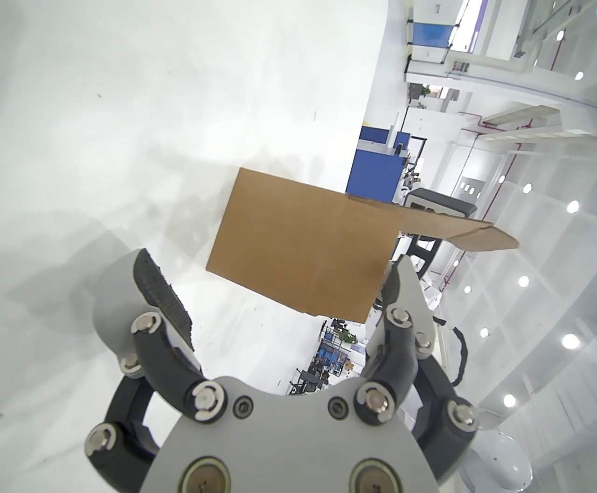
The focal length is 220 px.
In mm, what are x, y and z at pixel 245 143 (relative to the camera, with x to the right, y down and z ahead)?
(-32, -78, 159)

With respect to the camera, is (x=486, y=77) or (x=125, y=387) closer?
(x=125, y=387)

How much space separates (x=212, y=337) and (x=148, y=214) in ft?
0.446

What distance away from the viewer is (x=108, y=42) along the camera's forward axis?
69 mm

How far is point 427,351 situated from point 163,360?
8.7 centimetres

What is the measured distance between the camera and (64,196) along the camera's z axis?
7.4 cm

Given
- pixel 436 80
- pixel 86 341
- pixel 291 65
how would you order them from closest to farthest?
pixel 86 341, pixel 291 65, pixel 436 80

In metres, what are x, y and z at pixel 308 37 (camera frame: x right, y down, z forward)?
(0.016, -0.187, 0.185)

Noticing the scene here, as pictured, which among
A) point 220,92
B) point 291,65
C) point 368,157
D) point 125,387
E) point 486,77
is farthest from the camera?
point 486,77

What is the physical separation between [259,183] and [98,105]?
0.096 metres

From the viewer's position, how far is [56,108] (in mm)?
64

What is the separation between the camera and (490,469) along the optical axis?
396mm

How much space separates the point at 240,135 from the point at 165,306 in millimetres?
122

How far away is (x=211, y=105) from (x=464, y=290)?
7712 millimetres

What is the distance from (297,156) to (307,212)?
0.126 metres

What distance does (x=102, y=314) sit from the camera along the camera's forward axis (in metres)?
0.072

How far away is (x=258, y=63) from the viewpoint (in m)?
0.142

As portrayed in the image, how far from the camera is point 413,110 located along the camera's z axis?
574.9cm

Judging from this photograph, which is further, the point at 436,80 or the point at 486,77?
the point at 436,80

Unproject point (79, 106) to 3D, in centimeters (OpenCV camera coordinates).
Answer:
(-7.2, -4.9, 6.9)

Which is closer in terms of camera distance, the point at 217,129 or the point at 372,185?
the point at 217,129

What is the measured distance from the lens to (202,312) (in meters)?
0.177

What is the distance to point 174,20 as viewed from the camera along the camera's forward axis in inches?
3.40
